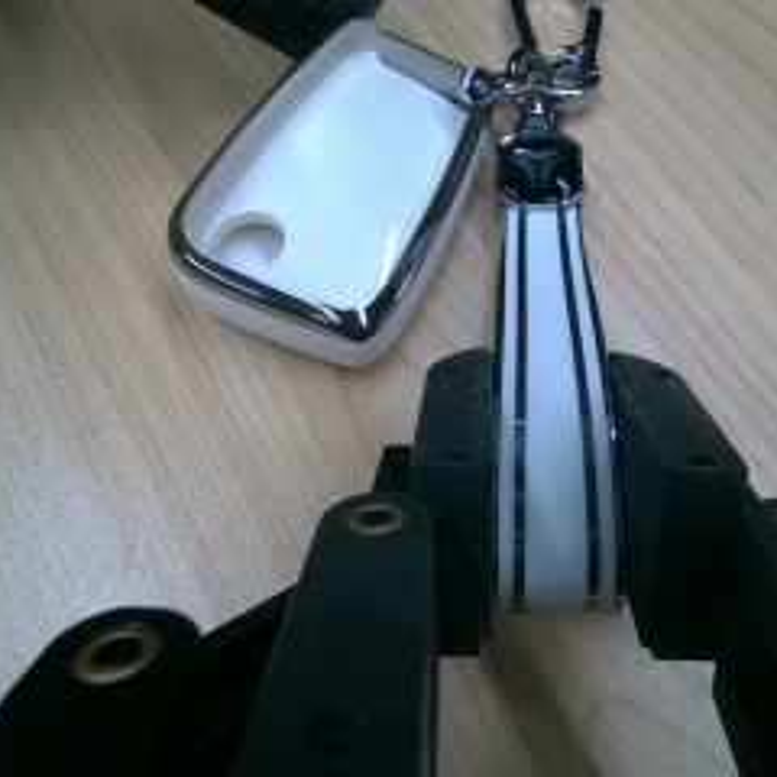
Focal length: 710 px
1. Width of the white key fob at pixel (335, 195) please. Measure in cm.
about 4.0 centimetres
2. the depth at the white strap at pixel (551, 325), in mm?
about 95 millimetres
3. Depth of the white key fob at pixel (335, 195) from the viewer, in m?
about 0.119 metres
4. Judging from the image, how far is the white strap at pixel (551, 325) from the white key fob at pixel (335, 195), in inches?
about 1.9 inches
